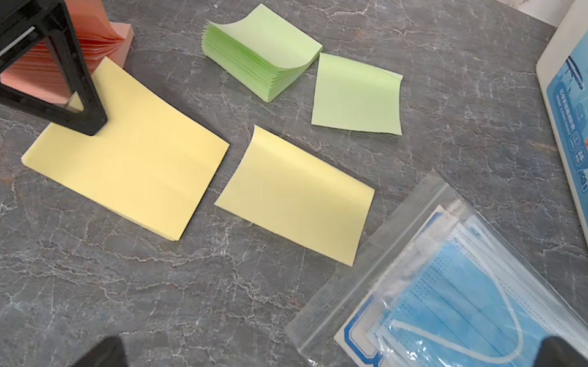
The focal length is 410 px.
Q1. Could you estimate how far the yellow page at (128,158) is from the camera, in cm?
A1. approx. 30.6 centimetres

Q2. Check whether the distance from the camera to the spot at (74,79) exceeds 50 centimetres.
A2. no

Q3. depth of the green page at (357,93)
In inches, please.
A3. approx. 14.5 inches

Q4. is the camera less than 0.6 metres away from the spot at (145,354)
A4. yes

